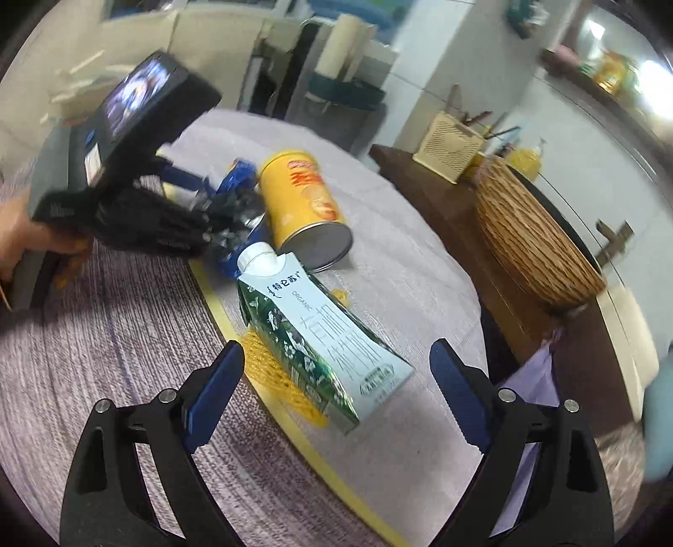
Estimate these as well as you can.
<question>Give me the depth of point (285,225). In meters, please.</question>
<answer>0.195 meters</answer>
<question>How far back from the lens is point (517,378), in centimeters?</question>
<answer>30.5 centimeters</answer>
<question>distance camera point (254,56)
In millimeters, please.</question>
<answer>613 millimeters</answer>
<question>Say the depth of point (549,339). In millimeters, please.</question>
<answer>318 millimeters</answer>
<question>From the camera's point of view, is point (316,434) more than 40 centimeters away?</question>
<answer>no</answer>
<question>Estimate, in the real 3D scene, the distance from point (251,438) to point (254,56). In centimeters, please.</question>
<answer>99.0 centimeters</answer>
